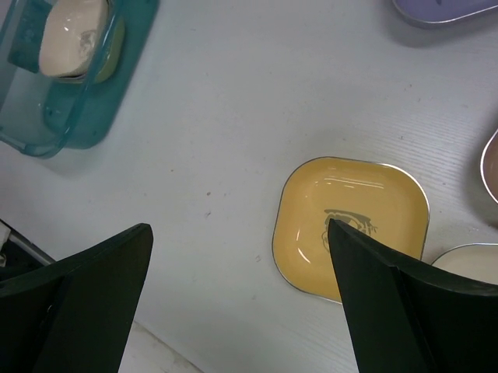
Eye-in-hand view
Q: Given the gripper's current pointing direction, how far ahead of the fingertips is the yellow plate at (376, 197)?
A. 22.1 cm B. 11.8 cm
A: B. 11.8 cm
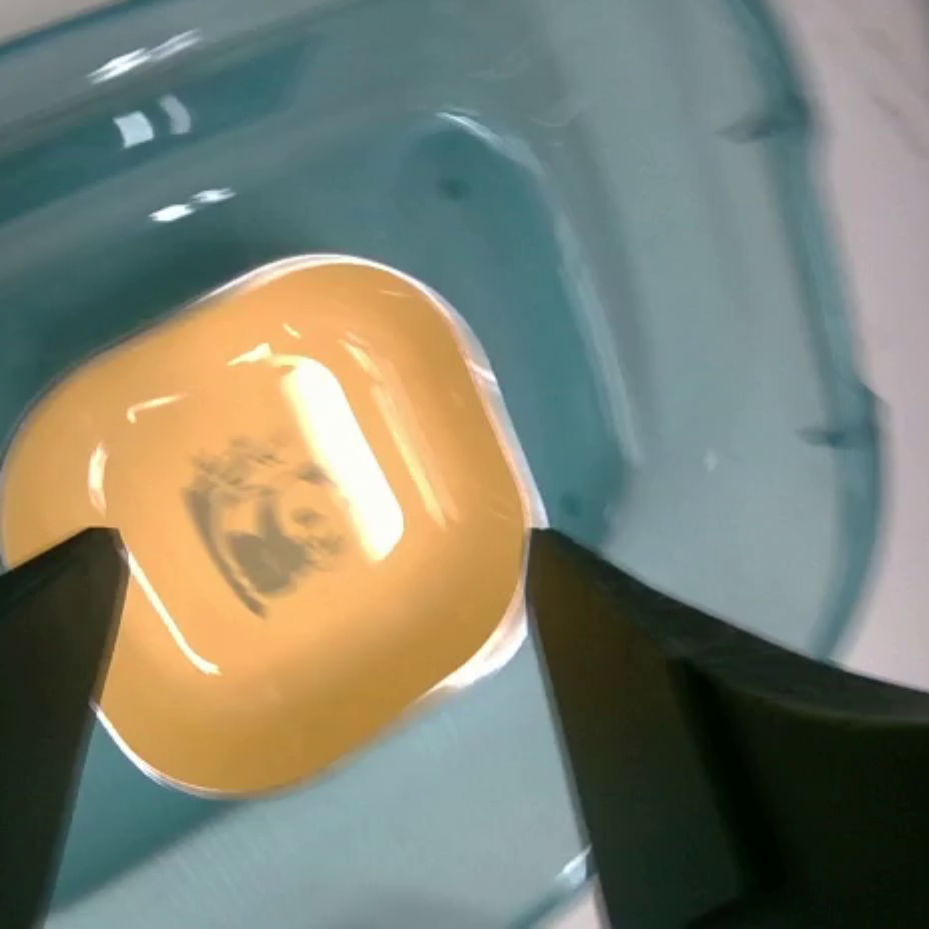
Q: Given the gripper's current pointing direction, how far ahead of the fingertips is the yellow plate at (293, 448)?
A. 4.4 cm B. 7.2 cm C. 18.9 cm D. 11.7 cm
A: B. 7.2 cm
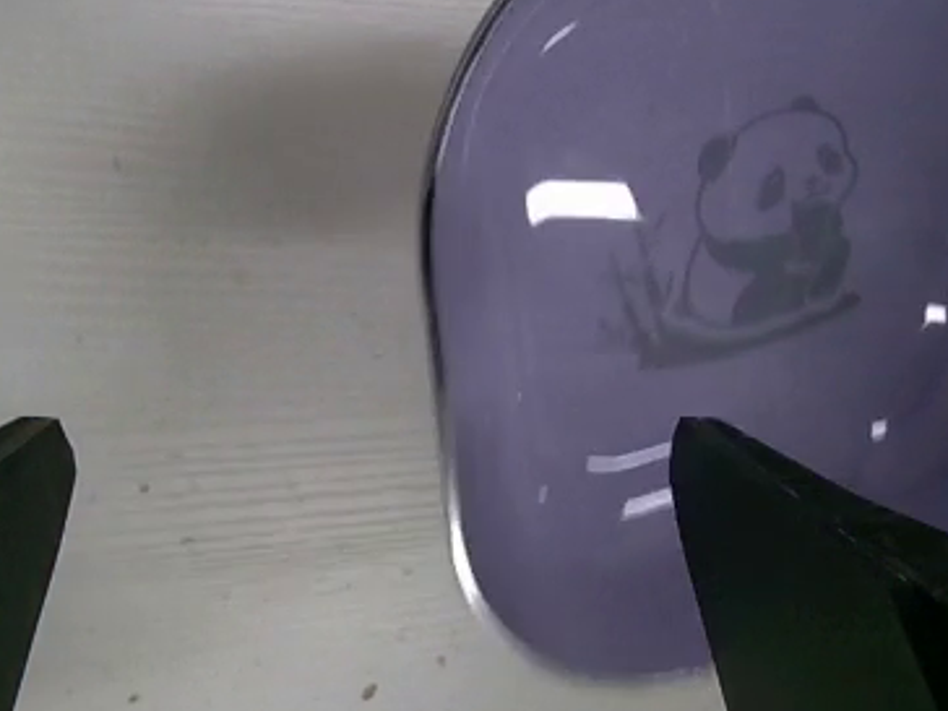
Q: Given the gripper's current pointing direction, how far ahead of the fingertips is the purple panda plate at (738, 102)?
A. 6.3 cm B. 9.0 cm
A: A. 6.3 cm
